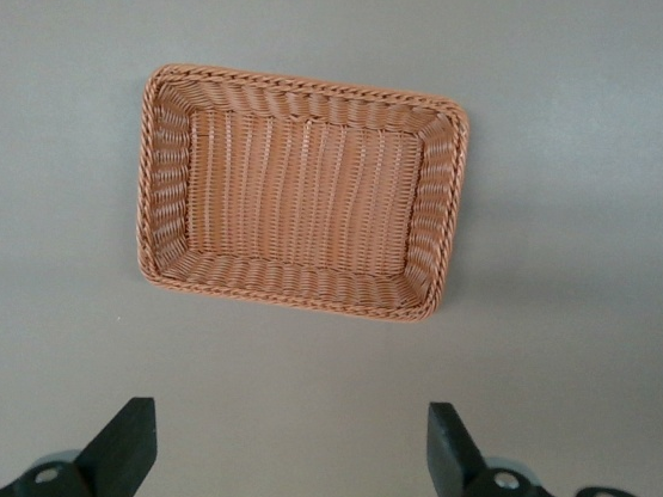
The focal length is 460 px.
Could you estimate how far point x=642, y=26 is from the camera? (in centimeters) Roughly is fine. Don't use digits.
fifty-two centimetres
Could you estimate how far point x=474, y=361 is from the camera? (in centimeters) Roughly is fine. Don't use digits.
fifty-nine centimetres
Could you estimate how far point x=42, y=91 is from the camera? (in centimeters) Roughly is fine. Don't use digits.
fifty-five centimetres
